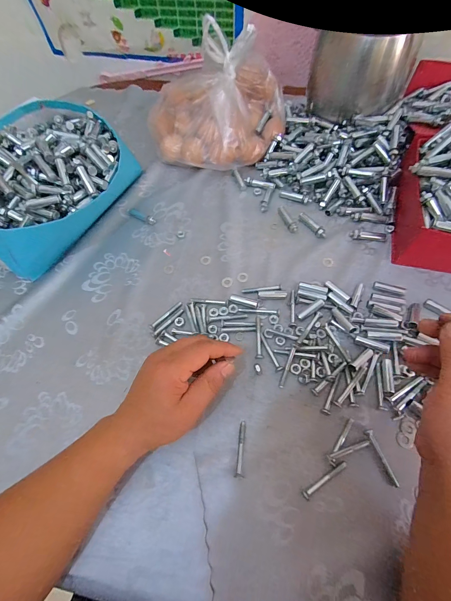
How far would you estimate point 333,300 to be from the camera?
0.386 m

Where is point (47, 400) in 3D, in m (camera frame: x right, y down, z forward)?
(-0.224, 0.126, 0.356)

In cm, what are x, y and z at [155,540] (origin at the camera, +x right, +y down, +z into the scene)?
(-7.1, 24.1, 28.6)

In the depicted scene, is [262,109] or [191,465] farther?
[262,109]

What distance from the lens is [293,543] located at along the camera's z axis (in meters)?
0.282

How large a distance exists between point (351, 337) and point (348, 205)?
0.225 m

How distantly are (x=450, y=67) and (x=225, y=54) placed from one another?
0.387 meters

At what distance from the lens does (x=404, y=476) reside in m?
0.296

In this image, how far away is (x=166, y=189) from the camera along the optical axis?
51.4cm

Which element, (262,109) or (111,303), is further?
(262,109)

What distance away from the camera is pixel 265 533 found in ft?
0.943

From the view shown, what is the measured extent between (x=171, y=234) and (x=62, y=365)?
248 millimetres

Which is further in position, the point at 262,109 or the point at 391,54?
the point at 262,109

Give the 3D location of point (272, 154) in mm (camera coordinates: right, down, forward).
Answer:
(83, -257, 498)

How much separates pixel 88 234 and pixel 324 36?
0.490 metres

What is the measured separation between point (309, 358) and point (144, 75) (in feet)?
2.443

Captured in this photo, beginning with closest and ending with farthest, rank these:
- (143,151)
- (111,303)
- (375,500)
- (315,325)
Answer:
(375,500) → (315,325) → (111,303) → (143,151)

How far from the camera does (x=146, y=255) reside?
1.471ft

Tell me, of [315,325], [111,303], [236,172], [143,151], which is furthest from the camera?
[143,151]

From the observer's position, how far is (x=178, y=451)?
322 mm

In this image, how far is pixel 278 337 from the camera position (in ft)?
1.215

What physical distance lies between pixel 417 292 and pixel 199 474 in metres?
0.362

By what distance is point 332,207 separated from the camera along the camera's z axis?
1.506ft
